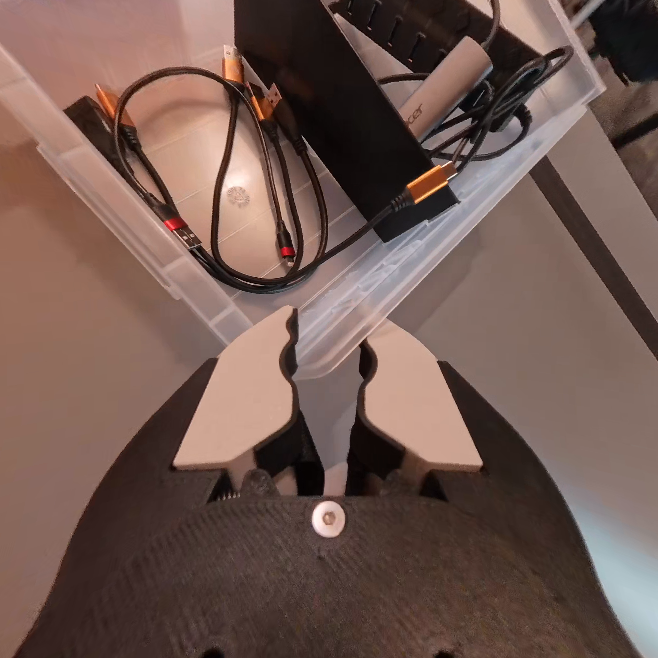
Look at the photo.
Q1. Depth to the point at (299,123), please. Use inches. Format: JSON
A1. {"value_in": 7.8}

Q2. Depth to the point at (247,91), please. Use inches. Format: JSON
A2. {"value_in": 7.6}

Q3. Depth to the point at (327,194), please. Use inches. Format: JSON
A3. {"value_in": 8.3}

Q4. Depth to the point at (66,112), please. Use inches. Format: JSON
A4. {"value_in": 6.1}

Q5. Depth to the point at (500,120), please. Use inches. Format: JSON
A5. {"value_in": 7.2}

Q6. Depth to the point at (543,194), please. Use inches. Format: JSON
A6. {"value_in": 12.5}

